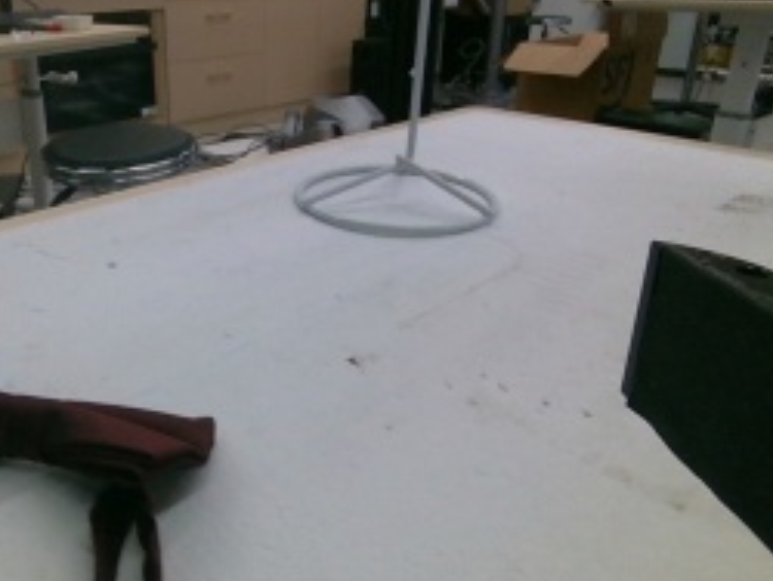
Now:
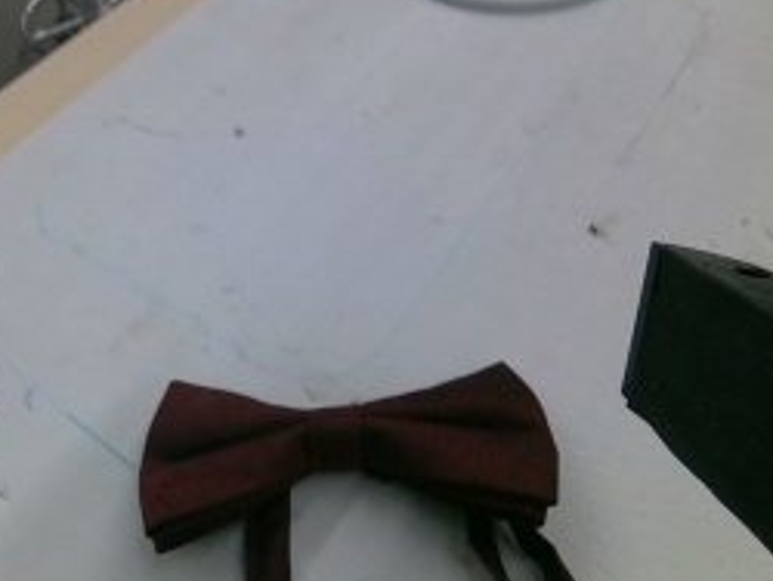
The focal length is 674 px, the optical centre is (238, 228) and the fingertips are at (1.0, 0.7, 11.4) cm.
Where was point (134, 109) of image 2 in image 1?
[44, 241]
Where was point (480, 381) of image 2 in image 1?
[179, 418]
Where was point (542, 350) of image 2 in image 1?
[257, 424]
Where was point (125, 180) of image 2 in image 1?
[5, 277]
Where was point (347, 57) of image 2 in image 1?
[226, 238]
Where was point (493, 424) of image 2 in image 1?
[164, 431]
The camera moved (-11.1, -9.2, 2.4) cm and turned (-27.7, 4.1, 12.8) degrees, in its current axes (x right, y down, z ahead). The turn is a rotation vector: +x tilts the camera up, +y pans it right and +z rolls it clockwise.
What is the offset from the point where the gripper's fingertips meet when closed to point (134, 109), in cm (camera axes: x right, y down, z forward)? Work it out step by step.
In image 1: (44, 241)
Lens distortion: small
With the camera's turn undone = (44, 241) rotated by (27.7, -4.1, -12.8) degrees = (-63, -53)
Disparity in x = -63 - 134 = -197 px
Pixels from centre = -63 - 238 = -301 px
Depth = (focal length * move right - pixels from centre * move ahead) / disparity = (674 * (-11.1) - (-301) * 2.4) / (-197) = (-7481.4 - (-722.4)) / (-197) = -6759 / (-197) = 34.3 cm
Right of the camera = (x - centre x) * depth / focal length = (134 - 238) * 34.3 / 674 = -5.3 cm
Down from the camera = (y - centre y) * depth / focal length = (109 - 228) * 34.3 / 674 = -6.1 cm
Offset = (right, down, depth) - fingertips = (-5.3, -6.1, 34.3) - (1.0, 0.7, 11.4) = (-6.3, -6.8, 22.9) cm
Between the fingers? no
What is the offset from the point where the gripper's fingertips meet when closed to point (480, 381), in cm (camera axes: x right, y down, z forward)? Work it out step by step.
In image 1: (179, 418)
Lens distortion: small
With the camera's turn undone = (179, 418) rotated by (27.7, -4.1, -12.8) degrees = (138, 102)
Disparity in x = 138 - 480 = -342 px
Pixels from centre = 138 - 238 = -100 px
Depth = (focal length * move right - pixels from centre * move ahead) / disparity = (674 * (-11.1) - (-100) * 2.4) / (-342) = (-7481.4 - (-240)) / (-342) = -7241.4 / (-342) = 21.2 cm
Right of the camera = (x - centre x) * depth / focal length = (480 - 238) * 21.2 / 674 = 7.6 cm
Down from the camera = (y - centre y) * depth / focal length = (381 - 228) * 21.2 / 674 = 4.8 cm
Offset = (right, down, depth) - fingertips = (7.6, 4.8, 21.2) - (1.0, 0.7, 11.4) = (6.6, 4.1, 9.8) cm
Between the fingers? no
